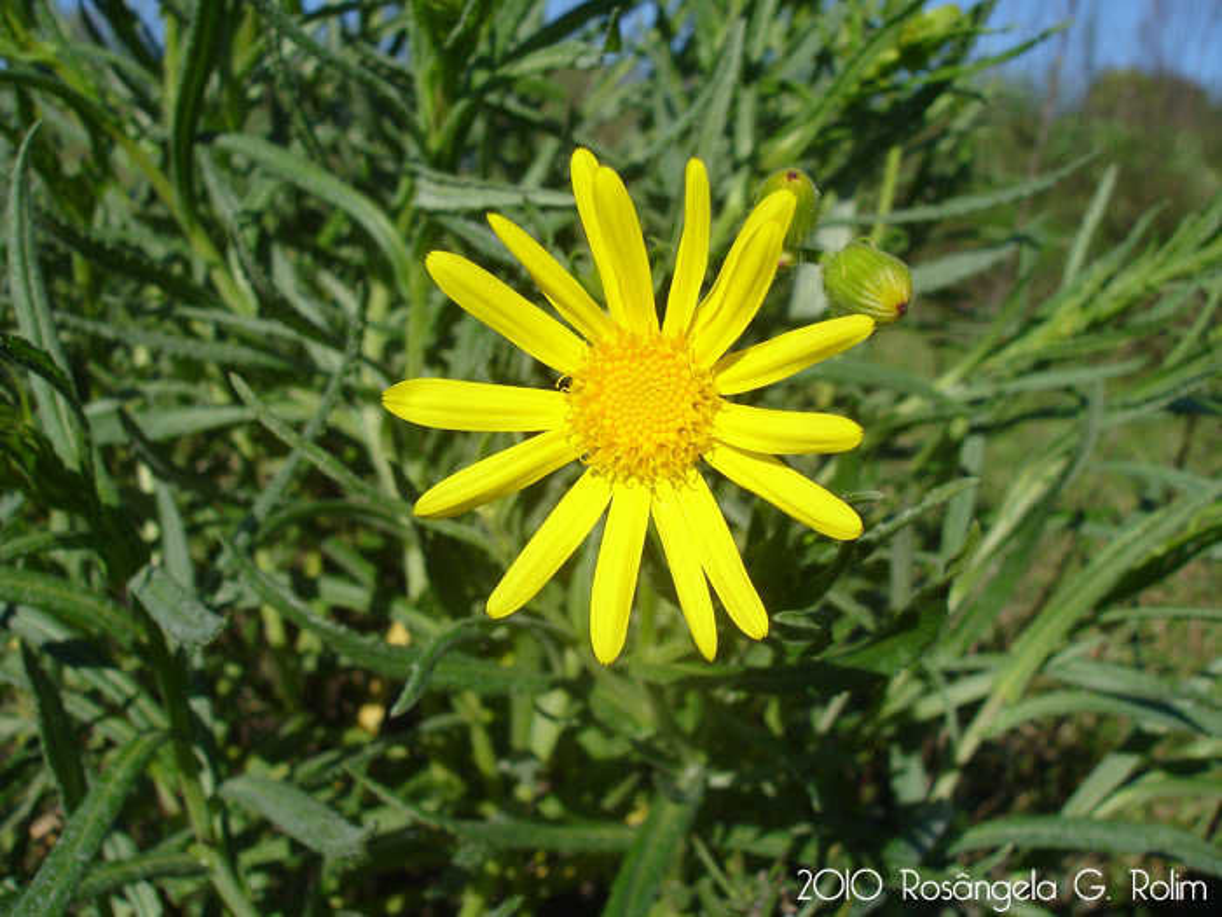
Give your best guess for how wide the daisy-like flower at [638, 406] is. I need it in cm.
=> 3 cm
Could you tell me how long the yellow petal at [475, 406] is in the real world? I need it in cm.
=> 1 cm
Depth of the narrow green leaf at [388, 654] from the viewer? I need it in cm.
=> 7 cm
